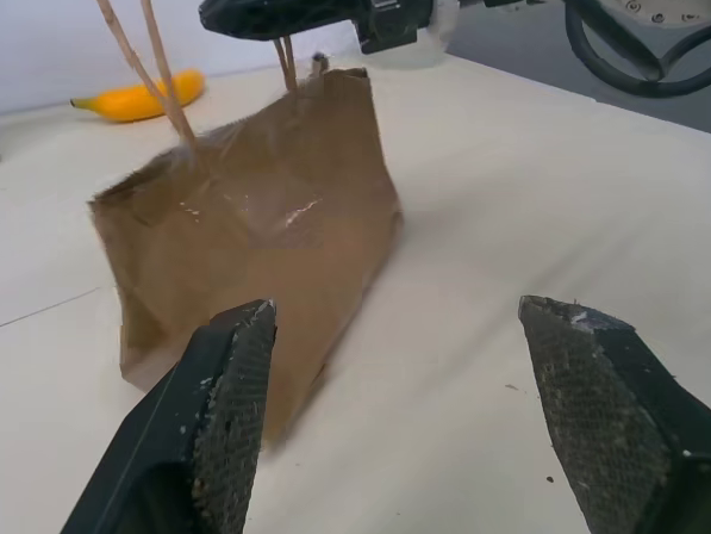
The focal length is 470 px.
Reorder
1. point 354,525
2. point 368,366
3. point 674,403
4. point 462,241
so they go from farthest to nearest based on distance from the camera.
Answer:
1. point 462,241
2. point 368,366
3. point 354,525
4. point 674,403

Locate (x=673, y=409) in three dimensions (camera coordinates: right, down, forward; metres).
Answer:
(0.042, 0.019, 0.061)

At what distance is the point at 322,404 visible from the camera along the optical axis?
0.248m

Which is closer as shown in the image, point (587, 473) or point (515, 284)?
point (587, 473)

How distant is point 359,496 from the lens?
0.207 meters

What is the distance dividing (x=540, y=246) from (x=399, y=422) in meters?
0.193

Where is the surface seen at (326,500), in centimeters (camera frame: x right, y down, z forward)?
(-1.3, 10.3, 20.6)

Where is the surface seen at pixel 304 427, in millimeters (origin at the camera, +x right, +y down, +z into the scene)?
(-26, 81, 237)

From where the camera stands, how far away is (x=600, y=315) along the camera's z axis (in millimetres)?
80

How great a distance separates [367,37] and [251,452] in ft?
0.639

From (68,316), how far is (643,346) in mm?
326

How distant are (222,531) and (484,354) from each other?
0.751ft

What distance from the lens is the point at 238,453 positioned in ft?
0.239

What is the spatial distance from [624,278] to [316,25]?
0.870 feet

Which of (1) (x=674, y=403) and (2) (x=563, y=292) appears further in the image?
(2) (x=563, y=292)

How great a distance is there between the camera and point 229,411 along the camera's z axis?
0.227 ft

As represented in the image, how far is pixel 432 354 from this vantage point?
10.79 inches

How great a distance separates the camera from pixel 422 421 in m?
0.238

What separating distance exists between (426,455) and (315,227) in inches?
6.08

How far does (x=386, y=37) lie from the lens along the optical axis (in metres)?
0.211

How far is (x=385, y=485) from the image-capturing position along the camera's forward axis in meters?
0.210

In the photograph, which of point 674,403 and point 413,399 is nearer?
point 674,403

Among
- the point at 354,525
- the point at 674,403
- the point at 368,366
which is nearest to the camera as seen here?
the point at 674,403
